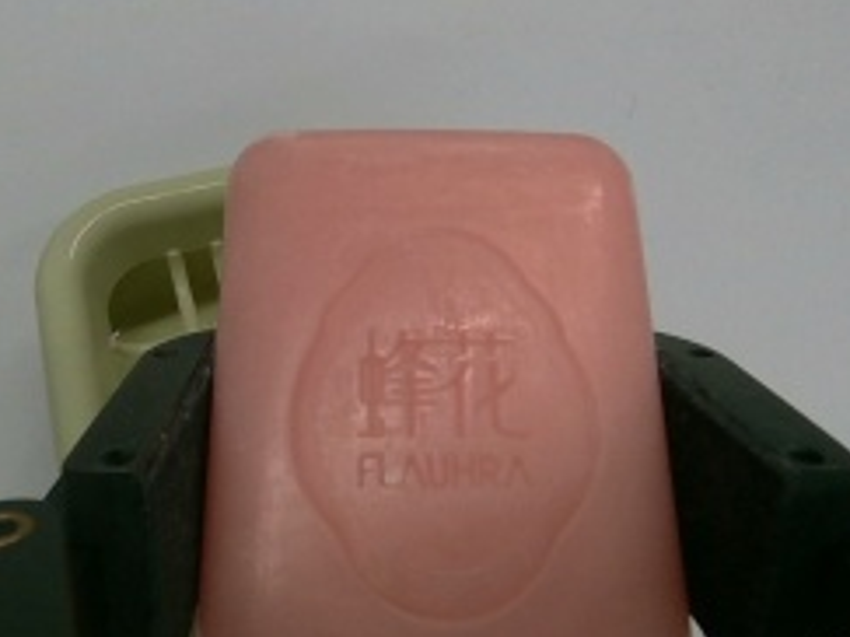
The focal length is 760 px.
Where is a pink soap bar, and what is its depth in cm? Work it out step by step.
Location: (442, 607)
Endpoints: (211, 448), (662, 448)
Apparent size = 662 - 211 = 451 px
Actual size ≈ 4.8 cm
Depth = focal length × actual size / apparent size = 760 × 4.8 / 451 = 8.1 cm
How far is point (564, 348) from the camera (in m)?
0.082
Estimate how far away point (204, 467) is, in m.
0.083
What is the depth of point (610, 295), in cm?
8.4
